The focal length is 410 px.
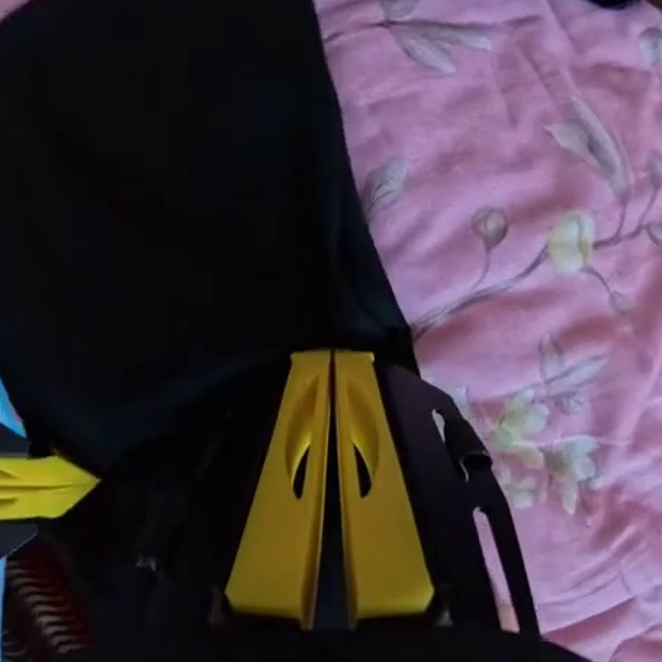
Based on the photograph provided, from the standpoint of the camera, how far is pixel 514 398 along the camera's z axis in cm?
20.4

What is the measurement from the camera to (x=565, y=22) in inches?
8.25

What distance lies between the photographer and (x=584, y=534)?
0.201m

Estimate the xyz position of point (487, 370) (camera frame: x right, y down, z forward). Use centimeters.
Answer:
(8.2, 2.0, 20.4)

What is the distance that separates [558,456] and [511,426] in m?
0.037

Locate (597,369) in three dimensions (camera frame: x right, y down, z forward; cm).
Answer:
(15.2, 2.0, 20.2)

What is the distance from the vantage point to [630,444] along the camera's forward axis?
0.202 metres

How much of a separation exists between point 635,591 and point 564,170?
28.6 centimetres

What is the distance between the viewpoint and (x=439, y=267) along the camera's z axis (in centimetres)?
20.5

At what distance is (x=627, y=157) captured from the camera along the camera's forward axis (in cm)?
20.1

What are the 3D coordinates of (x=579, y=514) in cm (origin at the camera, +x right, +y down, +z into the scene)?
(15.0, 10.8, 20.1)

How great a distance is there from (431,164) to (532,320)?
99mm

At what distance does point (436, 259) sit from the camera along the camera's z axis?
0.205m

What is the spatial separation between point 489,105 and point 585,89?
75 millimetres

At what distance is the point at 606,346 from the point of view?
0.662ft

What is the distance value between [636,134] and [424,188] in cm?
15.5

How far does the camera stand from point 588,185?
20.2 cm

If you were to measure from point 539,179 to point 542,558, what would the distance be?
0.221 meters
